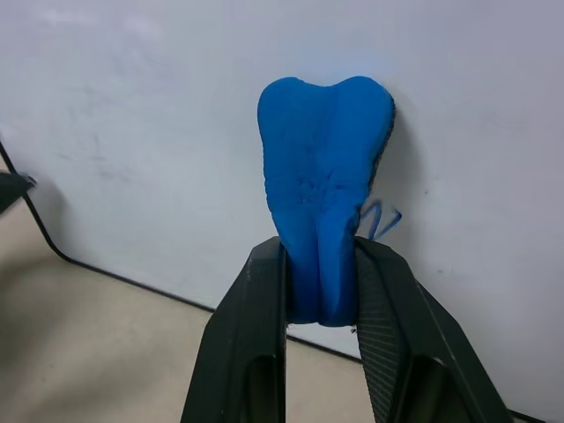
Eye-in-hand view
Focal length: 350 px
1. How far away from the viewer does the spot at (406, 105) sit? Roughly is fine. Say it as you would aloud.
Ten centimetres.
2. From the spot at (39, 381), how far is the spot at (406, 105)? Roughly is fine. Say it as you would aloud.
Twenty-one centimetres.
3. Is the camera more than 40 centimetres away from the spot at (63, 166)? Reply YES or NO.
NO.
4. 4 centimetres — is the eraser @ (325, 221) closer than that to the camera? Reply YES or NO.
NO.
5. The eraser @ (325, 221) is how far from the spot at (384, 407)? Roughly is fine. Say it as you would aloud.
Four centimetres.
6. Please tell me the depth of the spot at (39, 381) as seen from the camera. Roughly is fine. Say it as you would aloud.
Eighteen centimetres.
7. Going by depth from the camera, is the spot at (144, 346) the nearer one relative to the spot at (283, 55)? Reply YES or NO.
NO.
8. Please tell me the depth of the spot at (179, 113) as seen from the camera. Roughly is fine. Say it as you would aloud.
Twelve centimetres.
